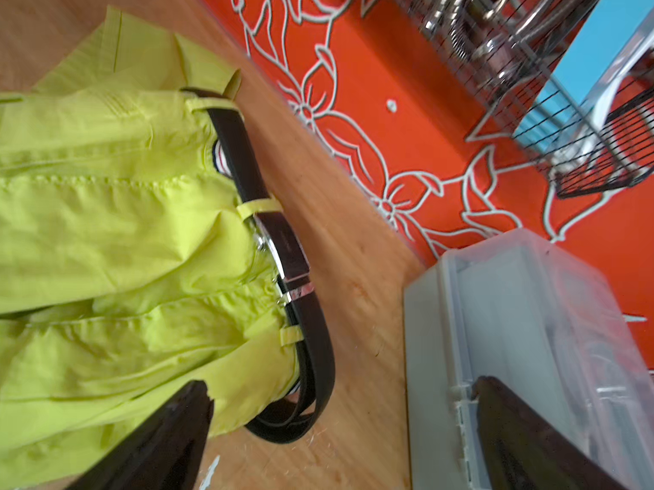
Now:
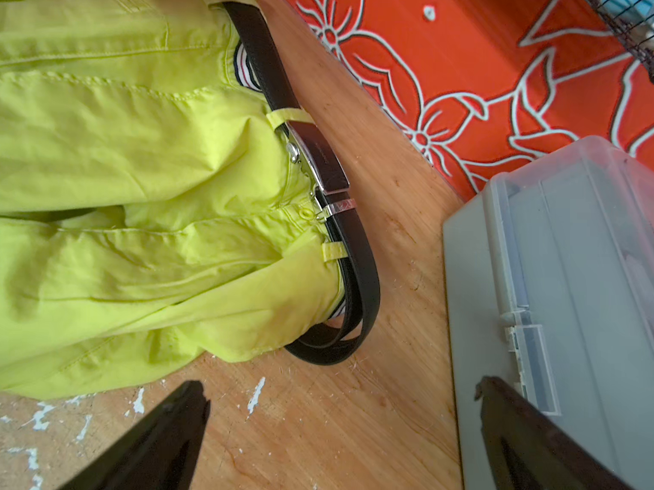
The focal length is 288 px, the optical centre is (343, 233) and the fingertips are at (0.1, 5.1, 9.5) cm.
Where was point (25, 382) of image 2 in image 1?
out of view
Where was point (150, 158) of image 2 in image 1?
[124, 252]
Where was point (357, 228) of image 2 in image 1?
[315, 310]
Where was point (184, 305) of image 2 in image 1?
[141, 400]
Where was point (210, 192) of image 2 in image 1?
[179, 273]
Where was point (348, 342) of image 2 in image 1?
[305, 417]
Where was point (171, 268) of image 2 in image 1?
[132, 358]
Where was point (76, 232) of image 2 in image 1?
[44, 326]
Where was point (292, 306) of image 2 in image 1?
[247, 392]
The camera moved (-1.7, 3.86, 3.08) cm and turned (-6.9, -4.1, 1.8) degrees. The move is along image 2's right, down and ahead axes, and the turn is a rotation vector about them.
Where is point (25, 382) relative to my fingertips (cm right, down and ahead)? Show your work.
Match in image 1: out of view, so can't triangulate
Depth: about 18.1 cm
Right of the camera: about -20.0 cm
Down from the camera: about 8.8 cm
From the fingertips = (right, down, depth) - fingertips = (-20.0, 8.8, 18.1) - (0.1, 5.1, 9.5) = (-20.1, 3.7, 8.6) cm
Between the fingers? no
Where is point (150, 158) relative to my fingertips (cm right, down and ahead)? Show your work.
Match in image 1: (124, 252)
Lens distortion: small, but non-square pixels can throw off triangulation
Depth: about 19.4 cm
Right of the camera: about -13.0 cm
Down from the camera: about -4.7 cm
From the fingertips = (right, down, depth) - fingertips = (-13.0, -4.7, 19.4) - (0.1, 5.1, 9.5) = (-13.1, -9.8, 9.9) cm
Between the fingers? no
